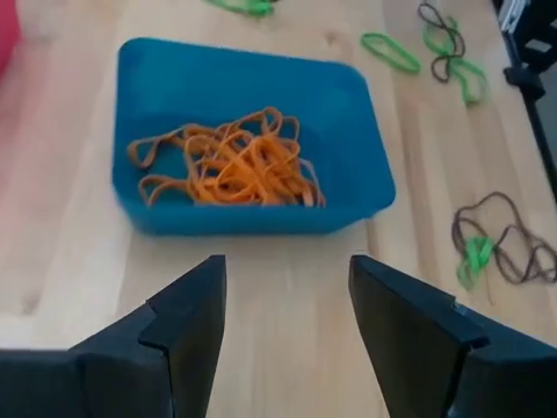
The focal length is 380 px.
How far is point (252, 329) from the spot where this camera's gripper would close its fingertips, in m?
0.164

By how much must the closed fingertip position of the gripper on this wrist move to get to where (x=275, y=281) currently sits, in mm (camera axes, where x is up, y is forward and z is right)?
(-34, 170, -6)

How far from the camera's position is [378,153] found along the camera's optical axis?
0.276 metres

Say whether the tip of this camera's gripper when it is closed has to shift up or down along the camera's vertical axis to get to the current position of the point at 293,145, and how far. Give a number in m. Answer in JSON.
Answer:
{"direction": "up", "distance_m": 0.070}

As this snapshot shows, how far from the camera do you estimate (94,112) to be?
0.288 m

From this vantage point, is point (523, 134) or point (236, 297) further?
point (523, 134)

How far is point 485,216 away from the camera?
1.232 feet

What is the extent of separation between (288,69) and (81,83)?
0.547 ft

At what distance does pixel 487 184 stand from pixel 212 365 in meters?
0.390

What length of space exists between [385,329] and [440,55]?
0.461 meters

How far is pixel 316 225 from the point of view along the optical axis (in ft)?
0.906

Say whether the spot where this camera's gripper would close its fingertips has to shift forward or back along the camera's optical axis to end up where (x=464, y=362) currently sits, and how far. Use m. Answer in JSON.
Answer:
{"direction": "back", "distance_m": 0.049}

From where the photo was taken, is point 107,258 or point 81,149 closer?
point 107,258

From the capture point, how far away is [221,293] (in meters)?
0.088

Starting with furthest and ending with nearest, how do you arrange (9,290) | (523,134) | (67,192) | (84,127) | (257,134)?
1. (523,134)
2. (257,134)
3. (84,127)
4. (67,192)
5. (9,290)

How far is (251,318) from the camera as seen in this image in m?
0.262

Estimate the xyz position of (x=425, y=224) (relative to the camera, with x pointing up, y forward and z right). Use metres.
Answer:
(-0.014, 0.347, 0.132)

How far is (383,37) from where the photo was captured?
1.436ft

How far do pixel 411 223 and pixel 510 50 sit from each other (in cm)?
33.9

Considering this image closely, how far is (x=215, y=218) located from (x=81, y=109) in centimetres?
15.1

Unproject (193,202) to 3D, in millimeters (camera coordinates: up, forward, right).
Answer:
(5, 279, -64)

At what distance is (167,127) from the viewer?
301 millimetres

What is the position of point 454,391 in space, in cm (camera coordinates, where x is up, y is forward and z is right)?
(-3.0, 6.3, 2.9)

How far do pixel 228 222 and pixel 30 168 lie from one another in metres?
0.147

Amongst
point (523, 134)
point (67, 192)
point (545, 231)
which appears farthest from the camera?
point (523, 134)

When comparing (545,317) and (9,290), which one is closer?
(9,290)

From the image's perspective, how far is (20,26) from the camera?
0.297 m
